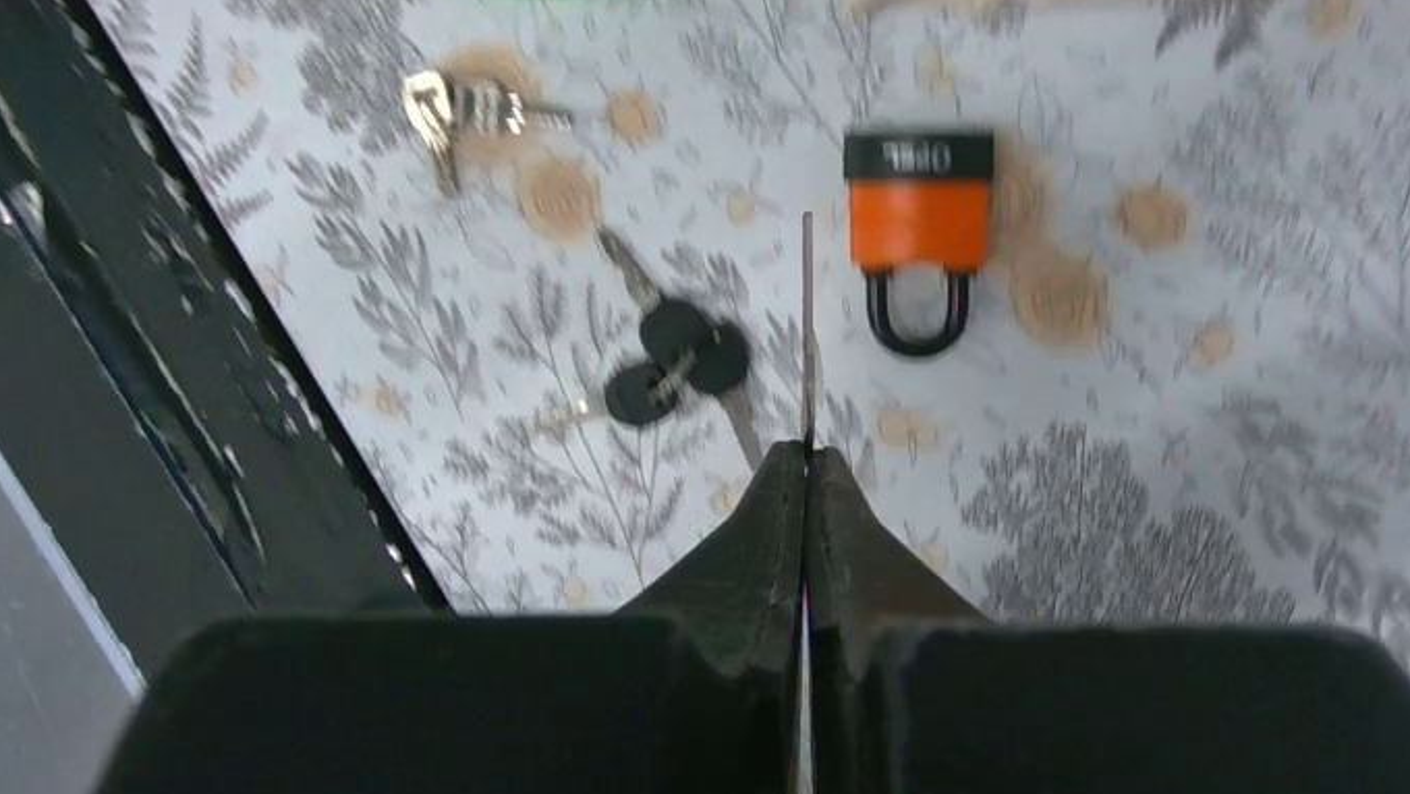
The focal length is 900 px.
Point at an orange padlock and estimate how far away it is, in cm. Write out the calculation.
Location: (917, 173)
Opposite edges: (851, 243), (988, 243)
Apparent span = 988 - 851 = 137 px
True span ≈ 4.2 cm
Distance = focal length * true span / apparent span = 900 * 4.2 / 137 = 27.6 cm
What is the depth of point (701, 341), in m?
0.299
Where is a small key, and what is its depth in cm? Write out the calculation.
Location: (722, 353)
Opposite edges: (710, 395), (733, 326)
Apparent span = sqrt((733 - 710)^2 + (395 - 326)^2) = 73 px
True span ≈ 2.4 cm
Distance = focal length * true span / apparent span = 900 * 2.4 / 73 = 29.6 cm
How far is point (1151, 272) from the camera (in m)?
0.287
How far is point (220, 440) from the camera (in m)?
0.332
